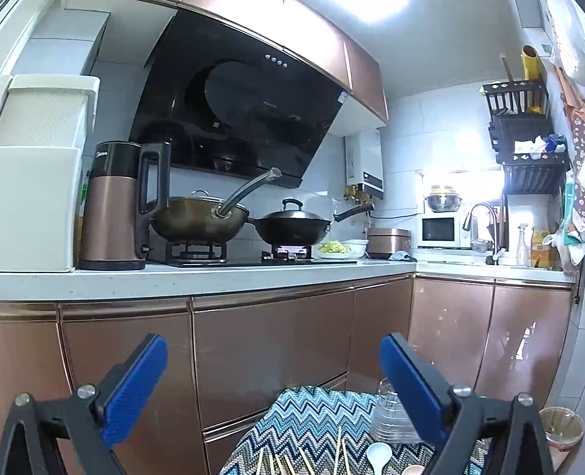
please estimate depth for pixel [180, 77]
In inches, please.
Maybe 28.5 inches.
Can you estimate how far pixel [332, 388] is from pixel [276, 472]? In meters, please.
Around 0.509 meters, point to point.
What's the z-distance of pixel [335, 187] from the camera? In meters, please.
Maybe 1.736 meters.
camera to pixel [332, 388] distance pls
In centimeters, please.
Depth: 78.8 centimeters.
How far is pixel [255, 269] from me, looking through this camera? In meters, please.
Its depth is about 0.576 meters.
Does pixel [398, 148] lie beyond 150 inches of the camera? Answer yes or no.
No.
